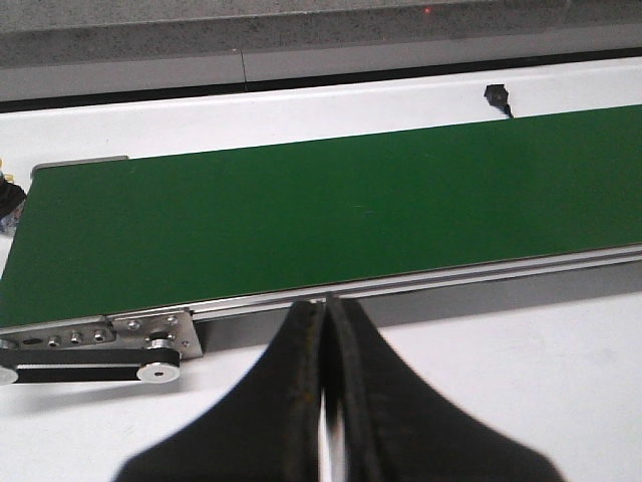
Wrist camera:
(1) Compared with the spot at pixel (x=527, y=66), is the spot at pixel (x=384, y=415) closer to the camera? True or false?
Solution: true
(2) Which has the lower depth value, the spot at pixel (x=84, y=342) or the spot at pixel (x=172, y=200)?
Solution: the spot at pixel (x=84, y=342)
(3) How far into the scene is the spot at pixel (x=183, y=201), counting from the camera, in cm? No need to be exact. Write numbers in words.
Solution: thirty-nine centimetres
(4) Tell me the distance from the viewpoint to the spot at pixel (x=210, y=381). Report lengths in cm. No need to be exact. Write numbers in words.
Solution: thirty-six centimetres
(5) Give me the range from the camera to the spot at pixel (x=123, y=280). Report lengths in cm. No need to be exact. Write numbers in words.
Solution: thirty-four centimetres
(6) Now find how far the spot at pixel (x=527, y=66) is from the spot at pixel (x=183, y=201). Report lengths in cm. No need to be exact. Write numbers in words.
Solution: forty-eight centimetres
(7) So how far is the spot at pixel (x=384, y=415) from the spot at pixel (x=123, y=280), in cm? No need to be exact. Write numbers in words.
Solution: thirty-one centimetres
